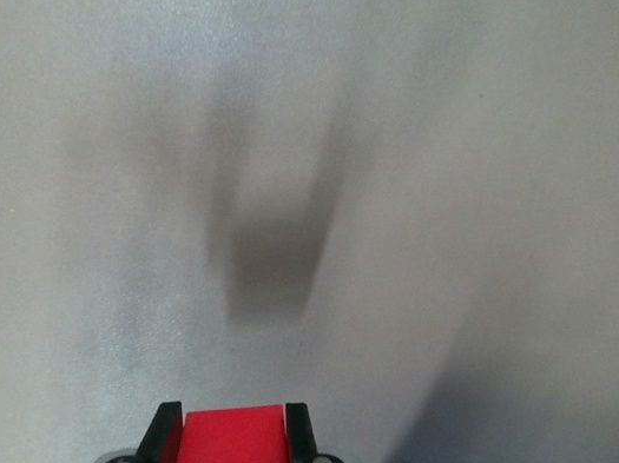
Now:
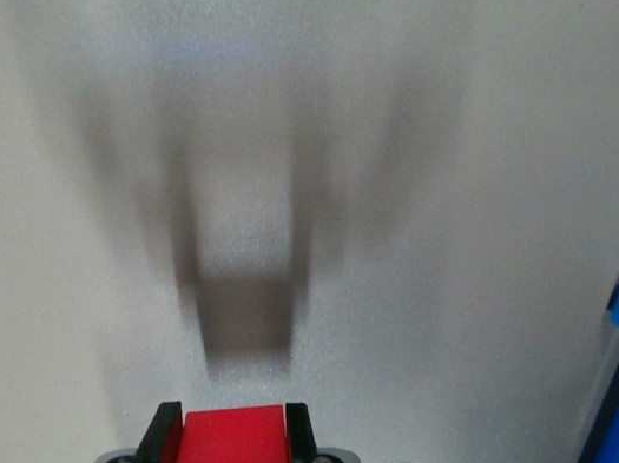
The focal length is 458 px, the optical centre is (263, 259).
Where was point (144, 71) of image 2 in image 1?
[48, 373]
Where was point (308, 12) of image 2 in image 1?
[161, 363]
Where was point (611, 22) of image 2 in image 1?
[338, 399]
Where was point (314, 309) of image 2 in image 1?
out of view
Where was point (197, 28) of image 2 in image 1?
[88, 358]
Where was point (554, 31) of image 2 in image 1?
[307, 397]
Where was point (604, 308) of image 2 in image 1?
out of view
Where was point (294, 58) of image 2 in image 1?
[148, 384]
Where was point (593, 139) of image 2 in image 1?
hidden
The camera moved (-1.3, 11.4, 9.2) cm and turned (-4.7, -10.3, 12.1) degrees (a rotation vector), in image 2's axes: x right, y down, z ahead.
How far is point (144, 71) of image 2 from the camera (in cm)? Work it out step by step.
Match in image 1: (48, 373)
Lens distortion: small
With the camera's turn undone = (48, 373) rotated by (4.7, 10.3, -12.1) degrees = (166, 359)
Parallax in y = 359 - 71 = 288 px
Pixels from centre = 359 - 259 = 100 px
Depth = (focal length * move down - pixels from centre * move ahead) / parallax = (458 * 11.4 - 100 * 9.2) / 288 = (5221.2 - 920) / 288 = 4301.2 / 288 = 14.9 cm
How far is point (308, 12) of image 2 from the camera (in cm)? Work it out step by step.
Match in image 1: (161, 363)
Lens distortion: small
With the camera's turn undone = (161, 363) rotated by (4.7, 10.3, -12.1) degrees = (265, 333)
Parallax in y = 333 - 12 = 321 px
Pixels from centre = 333 - 259 = 74 px
Depth = (focal length * move down - pixels from centre * move ahead) / parallax = (458 * 11.4 - 74 * 9.2) / 321 = (5221.2 - 680.8) / 321 = 4540.4 / 321 = 14.1 cm
